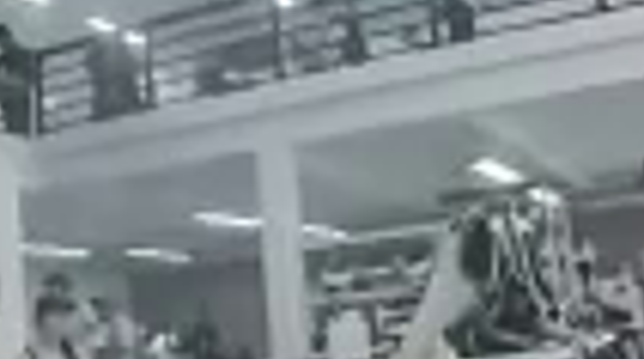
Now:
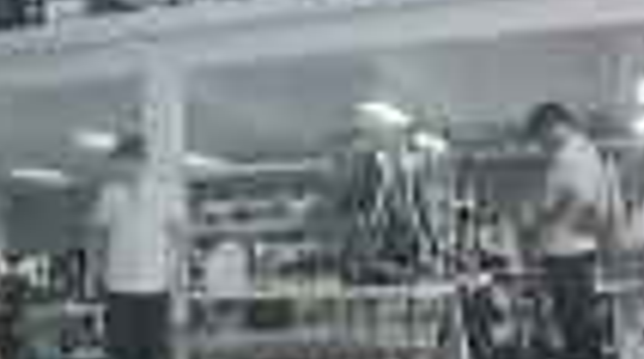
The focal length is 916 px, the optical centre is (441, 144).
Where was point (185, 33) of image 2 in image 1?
[292, 107]
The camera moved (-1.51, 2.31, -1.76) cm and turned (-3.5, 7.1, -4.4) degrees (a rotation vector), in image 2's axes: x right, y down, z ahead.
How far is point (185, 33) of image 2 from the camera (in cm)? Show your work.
Match in image 1: (292, 107)
Lens distortion: small
With the camera's turn undone = (292, 107) rotated by (3.5, -7.1, 4.4) degrees = (177, 33)
Disparity in x = 177 - 185 = -8 px, too small to triangulate
Depth by eye ~ 634.9 cm
